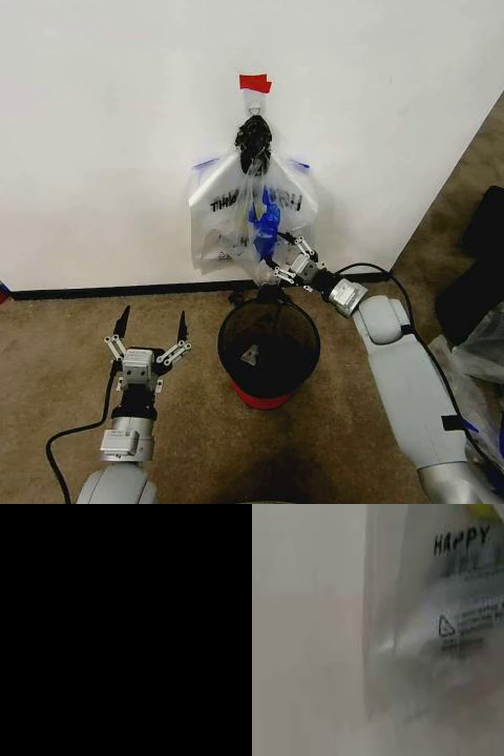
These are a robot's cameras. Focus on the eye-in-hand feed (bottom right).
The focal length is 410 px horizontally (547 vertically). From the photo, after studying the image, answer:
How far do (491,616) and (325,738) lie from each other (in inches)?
8.49

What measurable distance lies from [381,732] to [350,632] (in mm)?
109

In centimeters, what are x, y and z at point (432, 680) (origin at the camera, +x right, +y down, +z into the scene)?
(5.2, 3.7, 43.8)

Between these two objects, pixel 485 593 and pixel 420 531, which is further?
pixel 485 593

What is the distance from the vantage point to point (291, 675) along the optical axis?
0.47 m

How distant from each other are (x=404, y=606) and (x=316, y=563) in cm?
10.1

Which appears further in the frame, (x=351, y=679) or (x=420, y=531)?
(x=351, y=679)

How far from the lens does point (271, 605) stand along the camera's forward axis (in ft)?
1.44

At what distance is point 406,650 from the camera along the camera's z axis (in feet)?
1.37

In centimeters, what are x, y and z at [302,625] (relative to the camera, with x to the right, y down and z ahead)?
(-8.4, -0.4, 45.4)

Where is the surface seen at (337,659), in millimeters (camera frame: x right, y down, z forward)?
(-47, 25, 478)

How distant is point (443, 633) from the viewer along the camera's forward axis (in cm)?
43.5

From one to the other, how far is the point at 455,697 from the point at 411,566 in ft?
0.58

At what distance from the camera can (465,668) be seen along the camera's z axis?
1.486ft

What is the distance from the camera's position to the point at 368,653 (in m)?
0.40

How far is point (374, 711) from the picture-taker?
42.3cm

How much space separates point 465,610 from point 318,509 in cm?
16.8

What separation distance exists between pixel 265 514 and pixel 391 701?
0.19 m

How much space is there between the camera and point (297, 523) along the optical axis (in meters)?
0.42

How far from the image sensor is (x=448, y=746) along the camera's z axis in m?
0.55
